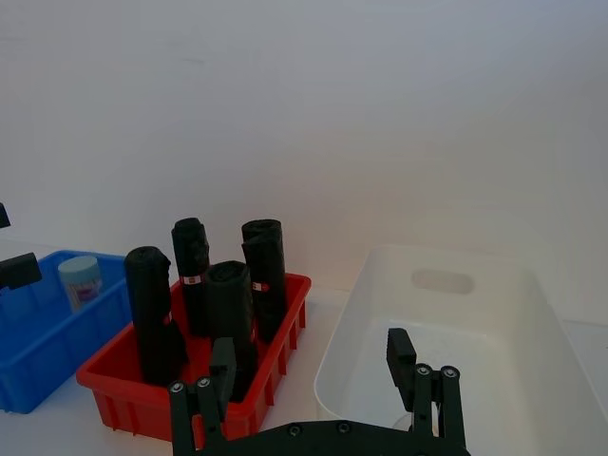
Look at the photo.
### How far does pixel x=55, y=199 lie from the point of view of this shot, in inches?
28.2in or so.

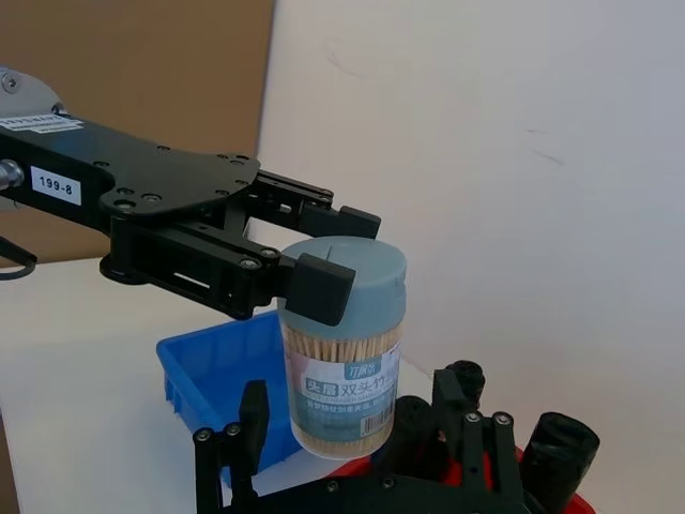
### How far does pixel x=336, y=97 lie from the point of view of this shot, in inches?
27.3in or so.

